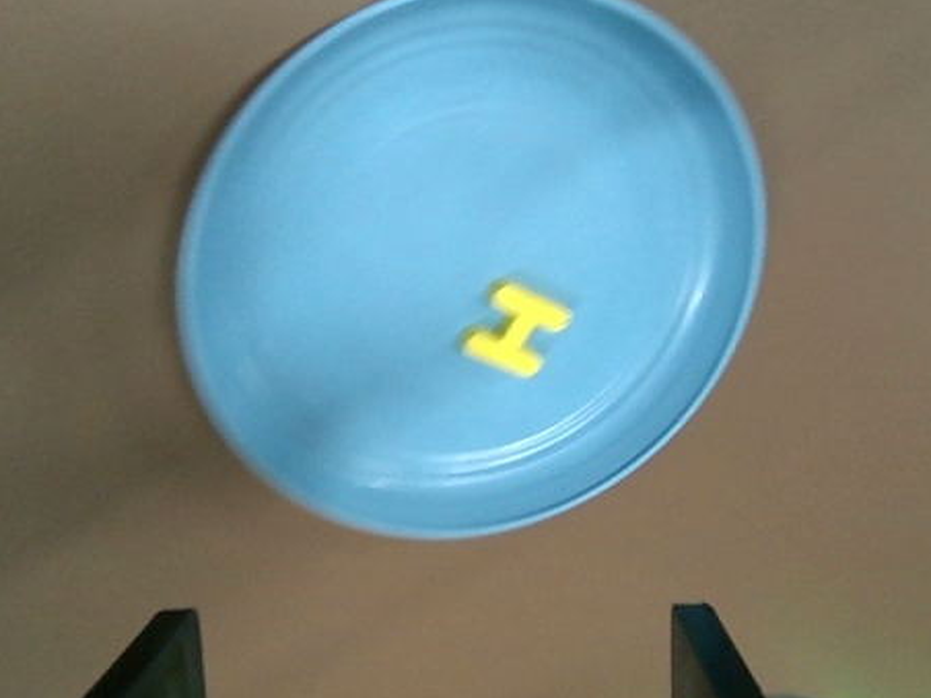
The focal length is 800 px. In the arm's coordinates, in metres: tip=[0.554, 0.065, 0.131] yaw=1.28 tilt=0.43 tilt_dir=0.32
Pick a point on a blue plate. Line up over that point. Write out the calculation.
Blue plate: pixel (345, 180)
Spot straight below the gripper: (361, 338)
Error right in the picture ~ -0.001 m
Error up in the picture ~ 0.056 m
Picture right, in the arm's axes = (cos(yaw), sin(yaw)) = (cos(1.28), sin(1.28)) = (0.287, 0.958)
Picture up, in the arm's axes = (-sin(yaw), cos(yaw)) = (-0.958, 0.287)
Move = error right * picture right + error up * picture up = -0.001 * (0.287, 0.958) + 0.056 * (-0.958, 0.287) = (-0.054, 0.015) m
Target = tip + move = (0.554, 0.065) + (-0.054, 0.015) = (0.500, 0.080) m
Distance to move = sqrt((-0.054)**2 + 0.015**2) = 0.056 m
Lined up before moving (within 0.02 m)? 0.056 >= 0.02, so no
